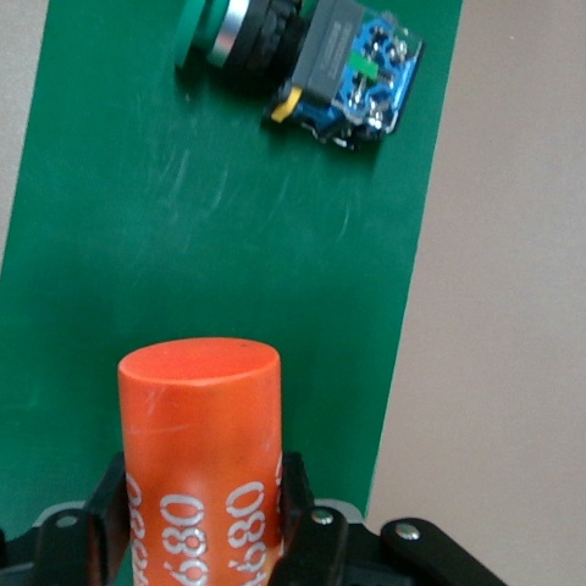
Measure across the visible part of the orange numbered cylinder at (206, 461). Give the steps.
True size ≈ 4.2 cm
Edge pixels: (126, 464), (280, 460)
Size in pixels = √((280 − 126)² + (464 − 460)²) = 154 px
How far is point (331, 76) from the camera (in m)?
0.148
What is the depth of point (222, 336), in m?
0.169
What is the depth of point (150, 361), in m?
0.131
